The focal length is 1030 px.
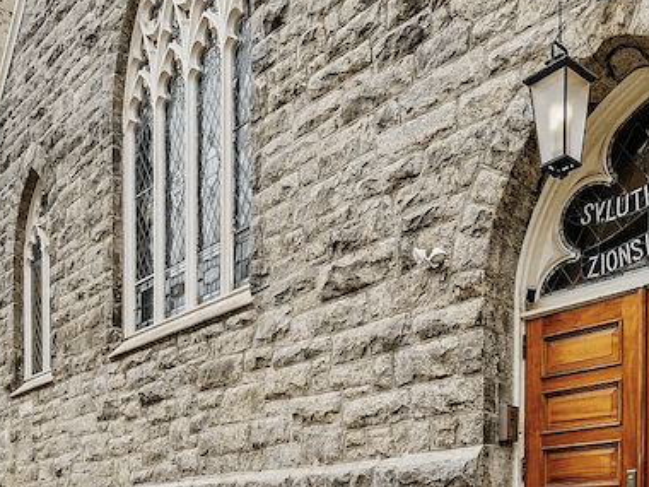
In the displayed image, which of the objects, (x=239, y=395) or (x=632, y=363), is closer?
(x=632, y=363)

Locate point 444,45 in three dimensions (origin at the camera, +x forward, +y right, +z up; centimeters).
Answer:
(686, 81, 132)

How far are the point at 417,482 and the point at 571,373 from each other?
1266 millimetres

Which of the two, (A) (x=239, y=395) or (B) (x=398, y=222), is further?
(A) (x=239, y=395)

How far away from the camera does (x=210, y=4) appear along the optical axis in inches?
412

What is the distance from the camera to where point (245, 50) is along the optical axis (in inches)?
385

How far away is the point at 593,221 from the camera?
6.12 metres

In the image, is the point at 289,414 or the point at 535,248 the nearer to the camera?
the point at 535,248

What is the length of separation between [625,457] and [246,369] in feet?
12.9

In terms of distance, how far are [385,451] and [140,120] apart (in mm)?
6016

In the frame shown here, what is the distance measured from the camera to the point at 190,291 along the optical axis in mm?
10324

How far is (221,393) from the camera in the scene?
9.13 meters

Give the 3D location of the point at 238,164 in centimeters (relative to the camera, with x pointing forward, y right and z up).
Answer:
(973, -80, 73)

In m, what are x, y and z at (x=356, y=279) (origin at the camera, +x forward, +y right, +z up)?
(7.49, 0.24, -0.26)

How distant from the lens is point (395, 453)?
694 cm

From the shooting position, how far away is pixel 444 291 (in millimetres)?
6631

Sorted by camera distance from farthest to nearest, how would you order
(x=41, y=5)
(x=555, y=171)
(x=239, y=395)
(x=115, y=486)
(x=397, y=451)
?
1. (x=41, y=5)
2. (x=115, y=486)
3. (x=239, y=395)
4. (x=397, y=451)
5. (x=555, y=171)

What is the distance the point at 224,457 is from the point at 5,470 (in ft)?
20.0

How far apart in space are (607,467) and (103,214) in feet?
24.6

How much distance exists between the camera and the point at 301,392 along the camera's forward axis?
7991mm

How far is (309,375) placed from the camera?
25.9 feet

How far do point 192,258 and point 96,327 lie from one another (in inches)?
79.7

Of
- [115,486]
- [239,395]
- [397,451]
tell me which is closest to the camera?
[397,451]
